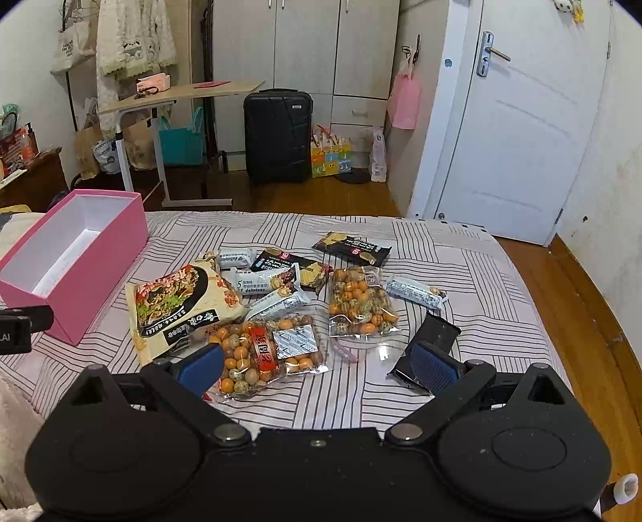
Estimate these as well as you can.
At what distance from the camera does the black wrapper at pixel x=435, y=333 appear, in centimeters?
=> Roughly 39.1cm.
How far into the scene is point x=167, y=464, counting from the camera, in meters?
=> Roughly 0.042m from the viewpoint.
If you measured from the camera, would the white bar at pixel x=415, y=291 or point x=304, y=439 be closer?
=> Point x=304, y=439.
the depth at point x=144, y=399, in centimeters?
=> Looks like 7.8cm.
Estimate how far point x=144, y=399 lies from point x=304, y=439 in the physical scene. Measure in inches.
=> My estimate is 2.3in.
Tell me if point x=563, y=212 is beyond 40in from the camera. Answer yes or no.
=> Yes.
